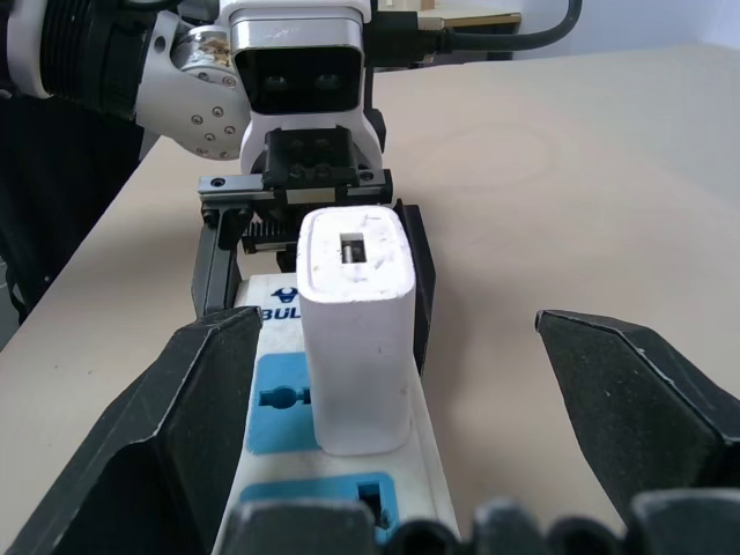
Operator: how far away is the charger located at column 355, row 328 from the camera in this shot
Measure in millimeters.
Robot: 95 mm, roughly.
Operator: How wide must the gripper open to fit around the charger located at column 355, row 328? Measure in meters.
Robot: Somewhere near 0.023 m.
